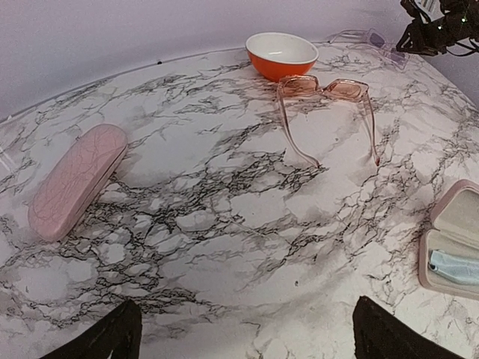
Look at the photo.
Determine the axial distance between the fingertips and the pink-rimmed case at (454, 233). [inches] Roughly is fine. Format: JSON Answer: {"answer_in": 5}
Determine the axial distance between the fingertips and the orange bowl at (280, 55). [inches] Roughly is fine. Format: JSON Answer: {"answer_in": 16}
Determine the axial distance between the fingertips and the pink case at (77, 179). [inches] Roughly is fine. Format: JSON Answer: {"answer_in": 6}
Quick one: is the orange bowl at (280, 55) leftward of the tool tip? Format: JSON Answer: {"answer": false}
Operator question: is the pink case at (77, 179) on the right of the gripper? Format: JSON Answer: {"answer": false}
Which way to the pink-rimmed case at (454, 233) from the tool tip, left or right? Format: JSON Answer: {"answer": "right"}
